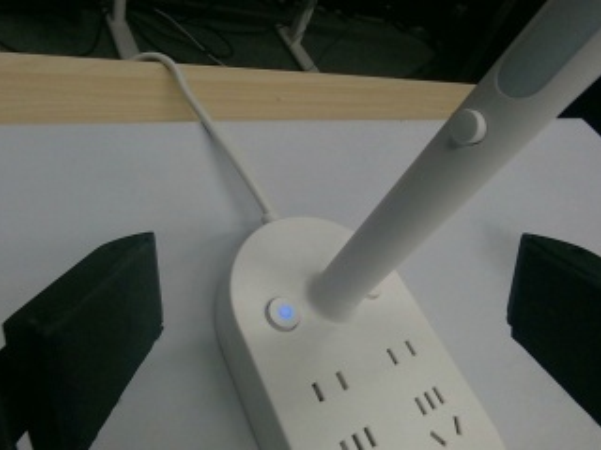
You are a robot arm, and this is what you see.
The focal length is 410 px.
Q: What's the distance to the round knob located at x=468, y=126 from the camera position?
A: 11.3 centimetres
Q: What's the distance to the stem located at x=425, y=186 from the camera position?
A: 13.1 centimetres
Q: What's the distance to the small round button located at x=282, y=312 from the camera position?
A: 18.0 centimetres
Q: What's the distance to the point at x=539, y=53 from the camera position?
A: 9.8 centimetres
